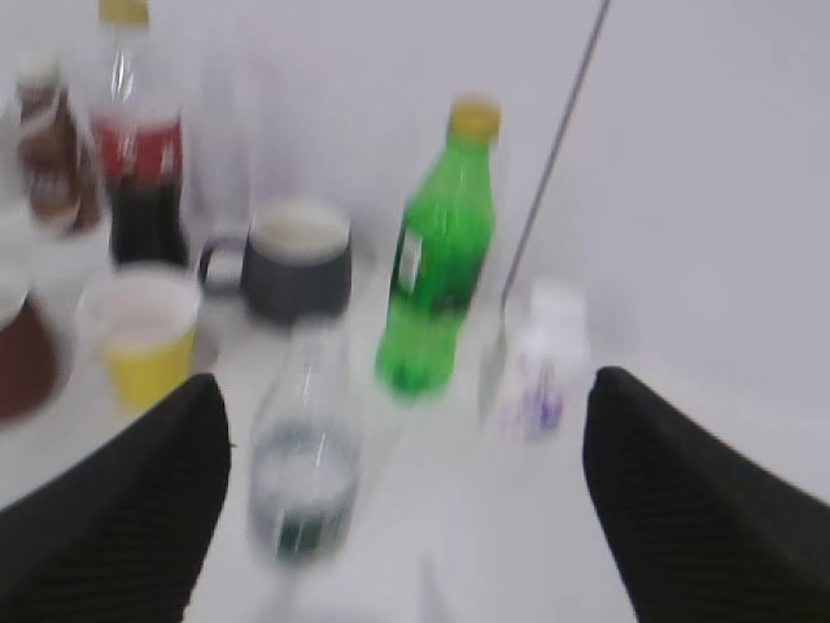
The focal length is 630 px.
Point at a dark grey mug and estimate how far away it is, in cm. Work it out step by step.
Pixel: (295, 249)
Edge pixels: (274, 204), (274, 321)
Span in the image = 321 - 204 = 117 px
Physical span: about 9.4 cm
Distance = focal length * physical span / span in the image = 630 * 9.4 / 117 = 50.6 cm
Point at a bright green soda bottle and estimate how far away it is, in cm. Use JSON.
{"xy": [448, 226], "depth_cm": 38.0}
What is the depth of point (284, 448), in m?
0.331
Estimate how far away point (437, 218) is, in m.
0.380
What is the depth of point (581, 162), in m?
0.483
